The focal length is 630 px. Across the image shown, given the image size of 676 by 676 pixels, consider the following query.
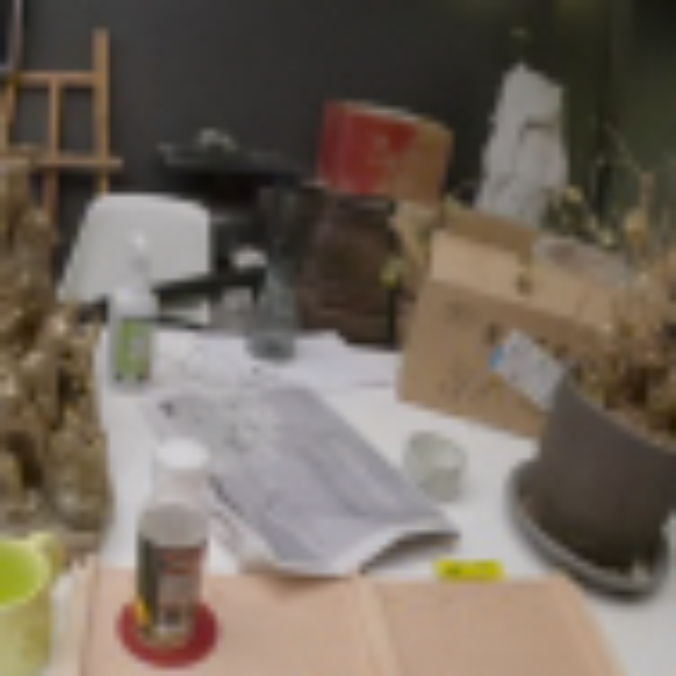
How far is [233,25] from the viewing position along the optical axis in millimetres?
2204

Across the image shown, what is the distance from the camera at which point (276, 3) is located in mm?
2223

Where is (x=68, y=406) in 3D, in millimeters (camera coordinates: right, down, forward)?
(-320, 77, 700)

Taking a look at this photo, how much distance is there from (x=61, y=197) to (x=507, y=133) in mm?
1748

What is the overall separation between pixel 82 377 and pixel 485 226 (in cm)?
71.7

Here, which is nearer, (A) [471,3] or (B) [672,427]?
(B) [672,427]

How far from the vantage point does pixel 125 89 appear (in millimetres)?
2160

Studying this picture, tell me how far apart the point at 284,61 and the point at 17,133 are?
3.457 ft

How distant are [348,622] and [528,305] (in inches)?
22.47

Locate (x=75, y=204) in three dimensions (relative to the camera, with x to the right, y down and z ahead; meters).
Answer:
(-0.981, -0.550, 2.264)

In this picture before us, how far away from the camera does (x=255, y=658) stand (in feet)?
1.582

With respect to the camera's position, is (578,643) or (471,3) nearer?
(578,643)

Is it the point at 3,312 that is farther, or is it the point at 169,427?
the point at 169,427

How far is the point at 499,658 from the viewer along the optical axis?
544mm

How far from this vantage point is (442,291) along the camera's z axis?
3.119ft

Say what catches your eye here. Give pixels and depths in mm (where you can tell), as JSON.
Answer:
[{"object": "potted plant", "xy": [629, 463], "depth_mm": 639}, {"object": "yellow-green cup", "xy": [10, 593]}, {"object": "small bottle", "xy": [169, 571], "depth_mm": 428}, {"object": "wooden easel", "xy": [104, 111], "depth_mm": 2118}, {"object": "red coaster", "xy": [169, 658], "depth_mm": 451}]

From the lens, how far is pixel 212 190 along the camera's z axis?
2.390 metres

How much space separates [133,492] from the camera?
0.651m
